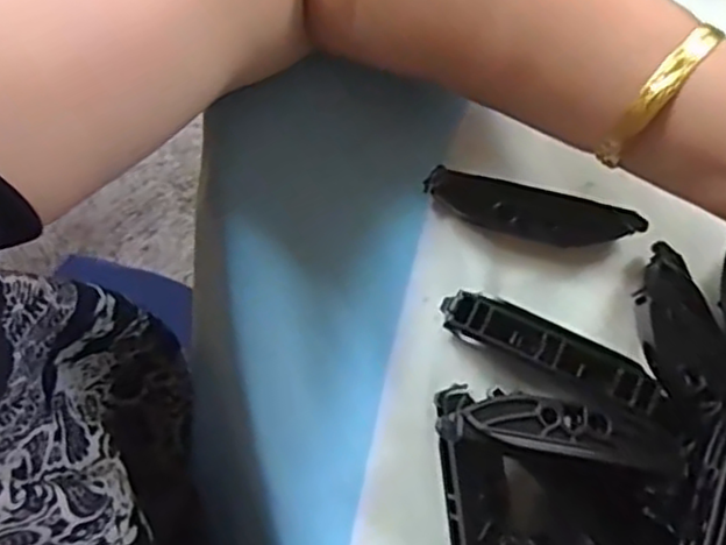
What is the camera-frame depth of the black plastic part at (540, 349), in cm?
28.3
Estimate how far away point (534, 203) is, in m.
0.29
